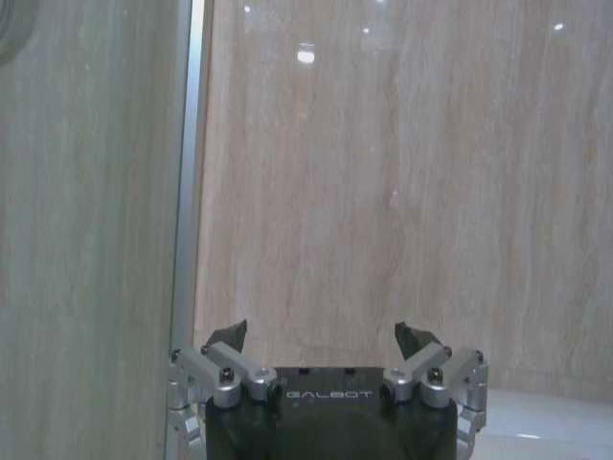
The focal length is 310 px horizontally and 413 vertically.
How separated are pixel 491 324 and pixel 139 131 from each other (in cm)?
70.7

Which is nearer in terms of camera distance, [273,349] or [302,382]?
[302,382]

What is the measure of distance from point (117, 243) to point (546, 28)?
85.4cm

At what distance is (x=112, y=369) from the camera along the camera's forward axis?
51.7cm

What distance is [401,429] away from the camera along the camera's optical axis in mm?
103

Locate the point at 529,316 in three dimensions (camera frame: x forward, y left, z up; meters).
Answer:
(0.606, -0.432, -0.118)

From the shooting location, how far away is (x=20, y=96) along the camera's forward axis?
531 mm

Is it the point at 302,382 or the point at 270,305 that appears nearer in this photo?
the point at 302,382

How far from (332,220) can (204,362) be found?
0.462 m

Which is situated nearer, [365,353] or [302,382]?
[302,382]

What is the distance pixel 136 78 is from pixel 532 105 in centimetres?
73.9

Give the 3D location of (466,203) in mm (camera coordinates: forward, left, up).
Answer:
(594, -302, 47)

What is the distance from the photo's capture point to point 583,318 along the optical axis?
0.599 m

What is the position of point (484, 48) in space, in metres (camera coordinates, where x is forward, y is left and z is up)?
(0.594, -0.337, 0.272)

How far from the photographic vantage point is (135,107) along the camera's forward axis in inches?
21.31

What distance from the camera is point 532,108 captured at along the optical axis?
597 mm

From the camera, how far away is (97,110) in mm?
540

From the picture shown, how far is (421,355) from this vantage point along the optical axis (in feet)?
0.442

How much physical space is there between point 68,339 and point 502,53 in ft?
2.881

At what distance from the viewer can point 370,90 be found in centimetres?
58.4

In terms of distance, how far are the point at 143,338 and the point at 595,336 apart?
2.747 feet
